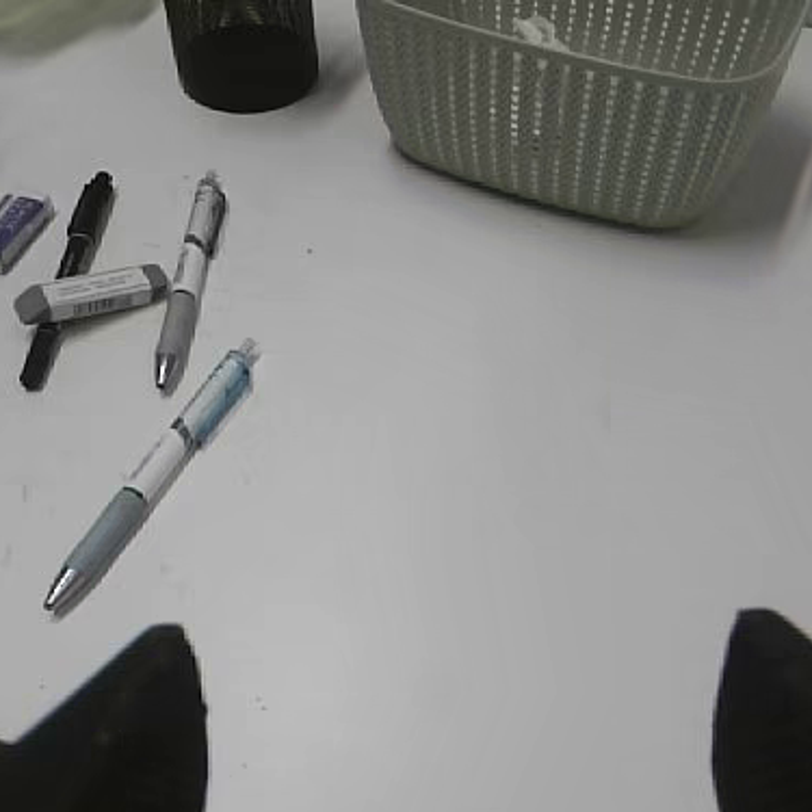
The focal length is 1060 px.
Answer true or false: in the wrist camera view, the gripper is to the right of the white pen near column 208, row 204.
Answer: true
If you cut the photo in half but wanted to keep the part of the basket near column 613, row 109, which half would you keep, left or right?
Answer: right
